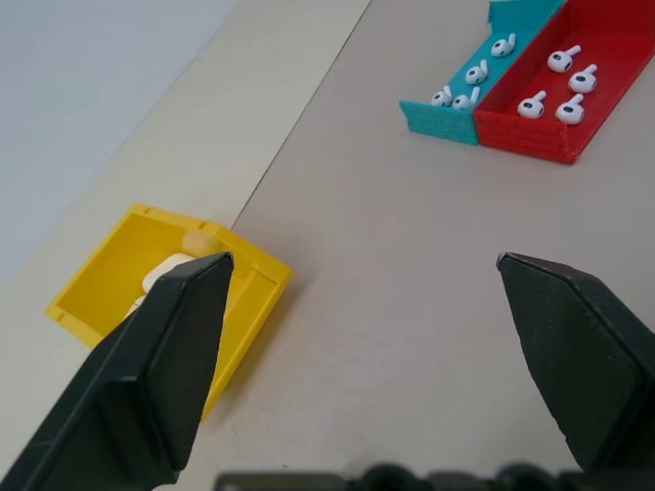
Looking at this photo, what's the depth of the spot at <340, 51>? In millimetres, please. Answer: 507
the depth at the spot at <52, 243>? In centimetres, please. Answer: 56.6
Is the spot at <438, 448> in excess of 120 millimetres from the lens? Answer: yes
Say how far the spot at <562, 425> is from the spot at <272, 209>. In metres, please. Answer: 0.324
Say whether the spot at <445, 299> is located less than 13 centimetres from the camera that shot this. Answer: no
